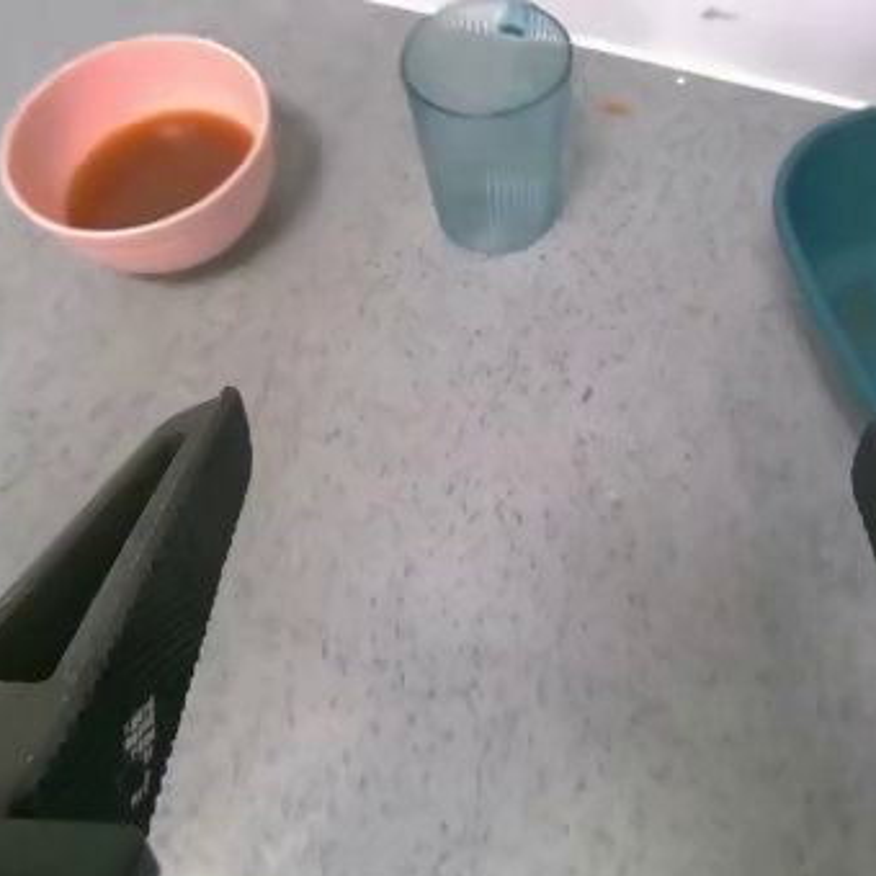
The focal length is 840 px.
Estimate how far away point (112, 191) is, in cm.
49.6
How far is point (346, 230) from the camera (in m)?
0.506
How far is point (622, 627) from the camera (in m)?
0.391
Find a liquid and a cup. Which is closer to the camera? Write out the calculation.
Liquid: at (168, 155), depth: about 50.4 cm
Cup: at (490, 50), depth: about 43.8 cm
Depths: 43.8 < 50.4
Closer: cup
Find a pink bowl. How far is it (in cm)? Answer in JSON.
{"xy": [145, 76], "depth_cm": 48.6}
